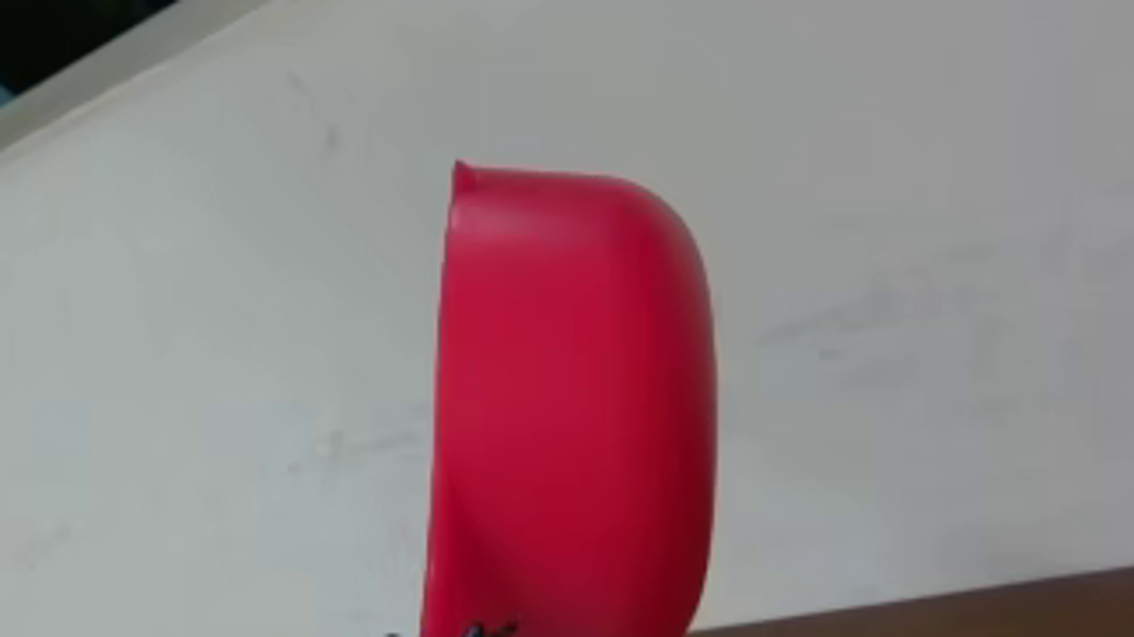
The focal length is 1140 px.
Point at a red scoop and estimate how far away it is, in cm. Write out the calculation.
Position in the image: (572, 523)
Edges: (440, 430), (713, 446)
Span in the image = √((713 - 440)² + (446 - 430)²) = 273 px
Physical span ≈ 2.6 cm
Distance from the camera = focal length · physical span / span in the image = 1140 · 2.6 / 273 = 10.9 cm
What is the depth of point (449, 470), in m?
0.106
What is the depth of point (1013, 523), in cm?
47.5
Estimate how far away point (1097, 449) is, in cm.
44.8
